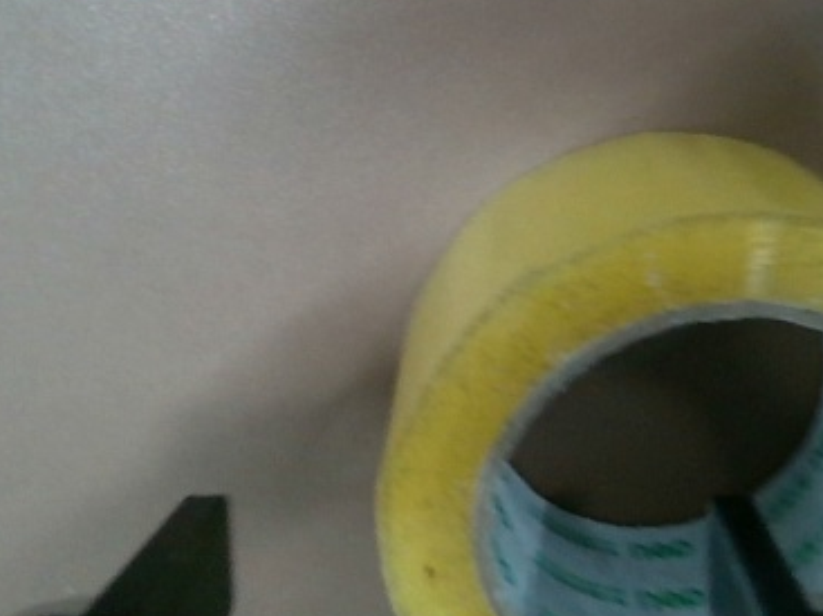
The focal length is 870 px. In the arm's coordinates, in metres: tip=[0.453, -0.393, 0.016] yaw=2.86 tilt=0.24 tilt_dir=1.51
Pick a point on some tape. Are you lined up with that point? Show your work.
Tape: at (541, 608)
Spot straight below the gripper: (470, 519)
Error right in the picture ≈ 0.012 m
Error up in the picture ≈ -0.010 m
Picture right, in the arm's axes = (cos(yaw), sin(yaw)) = (cos(2.86), sin(2.86)) = (-0.961, 0.278)
Picture up, in the arm's axes = (-sin(yaw), cos(yaw)) = (-0.278, -0.961)
Move = error right × picture right + error up × picture up = 0.012 × (-0.961, 0.278) + (-0.010) × (-0.278, -0.961) = (-0.009, 0.013) m
New position = tip + move = (0.453, -0.393) + (-0.009, 0.013) = (0.444, -0.380) m
Length of the move = √((-0.009)² + 0.013²) = 0.016 m
Lined up (within 0.02 m)? 0.016 < 0.02, so yes
